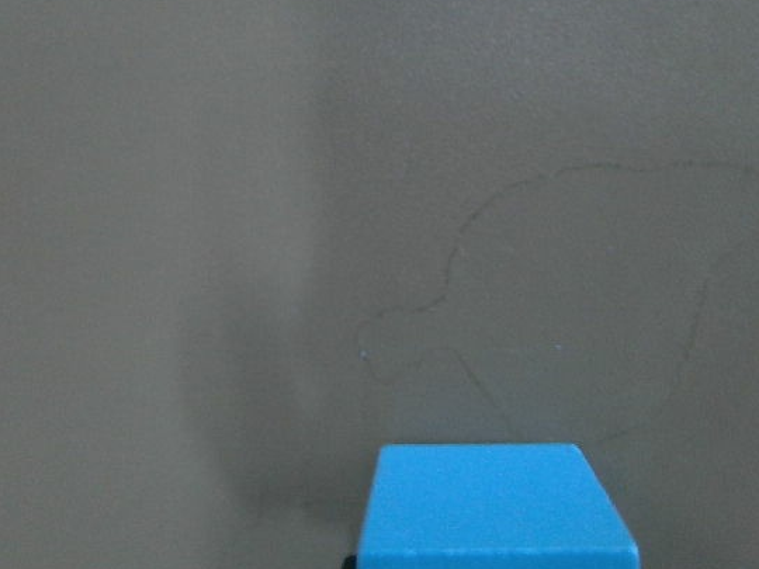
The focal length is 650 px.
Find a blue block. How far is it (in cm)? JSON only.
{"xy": [489, 507], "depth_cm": 12.4}
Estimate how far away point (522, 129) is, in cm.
16.1
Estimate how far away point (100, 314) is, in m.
0.169
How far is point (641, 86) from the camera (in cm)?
15.9
